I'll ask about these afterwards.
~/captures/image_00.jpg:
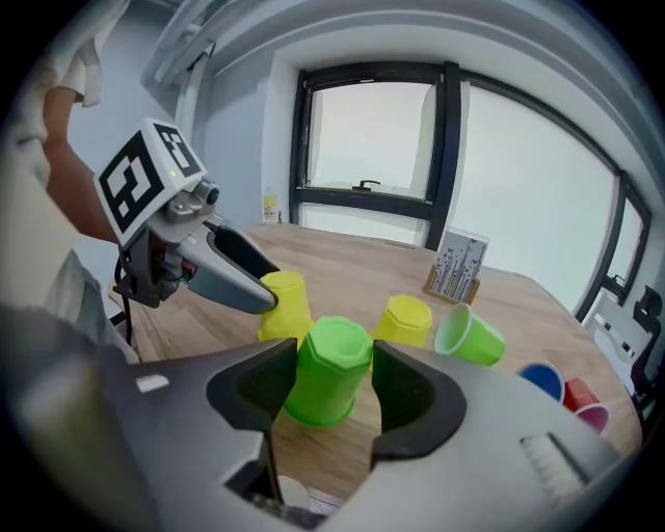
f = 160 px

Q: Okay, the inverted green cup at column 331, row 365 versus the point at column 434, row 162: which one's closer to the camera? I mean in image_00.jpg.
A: The inverted green cup at column 331, row 365.
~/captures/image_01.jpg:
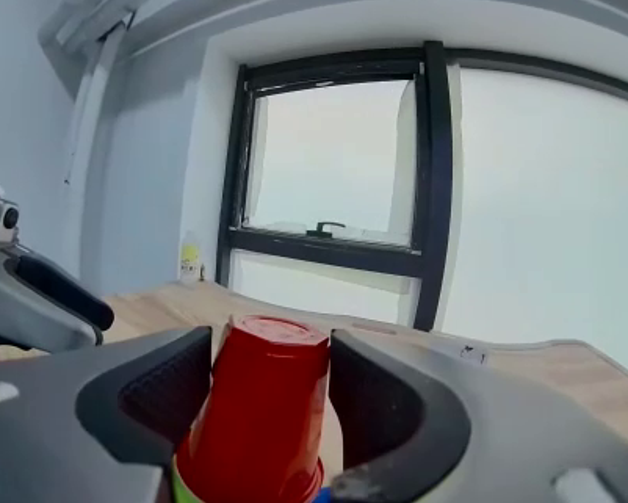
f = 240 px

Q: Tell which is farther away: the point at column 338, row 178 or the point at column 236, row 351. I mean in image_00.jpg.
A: The point at column 338, row 178.
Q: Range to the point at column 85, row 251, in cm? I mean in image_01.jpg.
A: 96 cm.
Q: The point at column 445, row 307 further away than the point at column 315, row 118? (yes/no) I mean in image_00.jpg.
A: No.
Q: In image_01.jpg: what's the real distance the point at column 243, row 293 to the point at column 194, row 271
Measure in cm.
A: 38 cm.
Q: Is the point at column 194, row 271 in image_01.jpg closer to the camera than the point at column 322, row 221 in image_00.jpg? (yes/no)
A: Yes.
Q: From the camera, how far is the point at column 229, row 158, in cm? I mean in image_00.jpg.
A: 77 cm.
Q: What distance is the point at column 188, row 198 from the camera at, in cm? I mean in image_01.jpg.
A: 83 cm.
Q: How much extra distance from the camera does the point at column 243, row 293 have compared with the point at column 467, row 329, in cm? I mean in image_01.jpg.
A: 25 cm.
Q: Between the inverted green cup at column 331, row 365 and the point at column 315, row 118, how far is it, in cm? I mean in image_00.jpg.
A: 126 cm.
